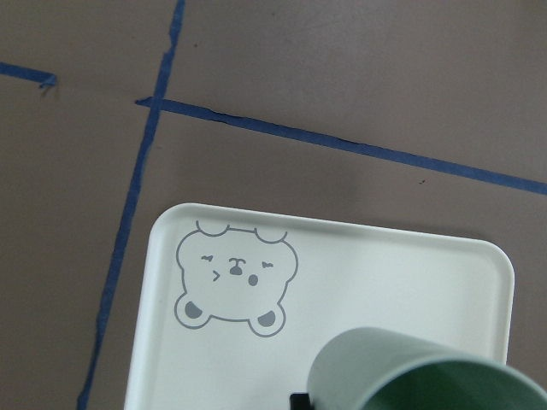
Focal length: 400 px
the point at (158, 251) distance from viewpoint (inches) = 13.1
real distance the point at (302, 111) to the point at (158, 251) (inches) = 6.8
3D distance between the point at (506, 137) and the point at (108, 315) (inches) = 15.0
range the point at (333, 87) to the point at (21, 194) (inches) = 11.2
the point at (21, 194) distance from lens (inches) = 13.2
